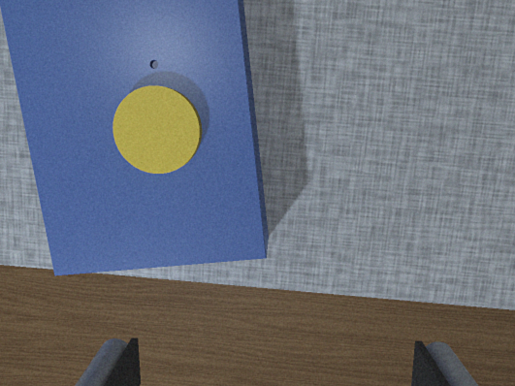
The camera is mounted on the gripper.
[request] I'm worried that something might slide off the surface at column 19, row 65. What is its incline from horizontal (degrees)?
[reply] 0
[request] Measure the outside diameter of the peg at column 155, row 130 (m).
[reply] 0.046
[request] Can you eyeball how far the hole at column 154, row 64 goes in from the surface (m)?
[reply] 0.004
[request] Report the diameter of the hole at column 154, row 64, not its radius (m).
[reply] 0.005
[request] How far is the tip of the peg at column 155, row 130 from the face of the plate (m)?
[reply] 0.007
